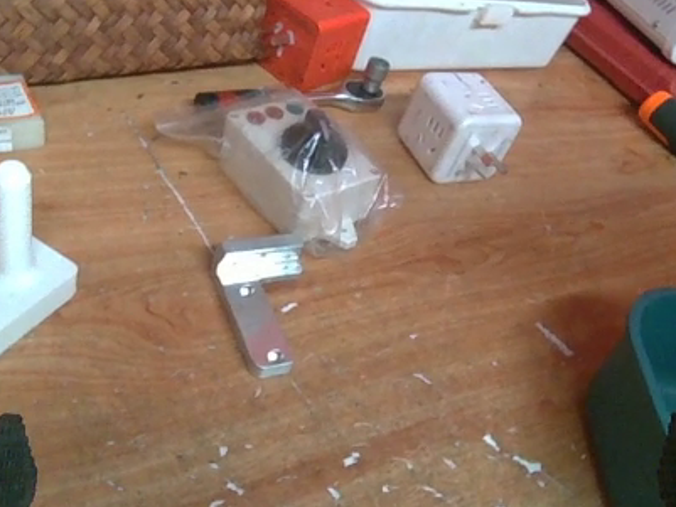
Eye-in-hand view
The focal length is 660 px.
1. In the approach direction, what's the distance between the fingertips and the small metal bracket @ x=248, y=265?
Approx. 218 mm.
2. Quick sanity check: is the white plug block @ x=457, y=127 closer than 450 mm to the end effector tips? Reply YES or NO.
YES.
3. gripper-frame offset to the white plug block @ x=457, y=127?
Right: 71 mm, down: 60 mm, forward: 336 mm.
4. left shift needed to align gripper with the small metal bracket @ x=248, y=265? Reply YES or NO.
YES.
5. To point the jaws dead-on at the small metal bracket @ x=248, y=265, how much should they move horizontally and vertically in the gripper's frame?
Left: 50 mm, down: 95 mm.
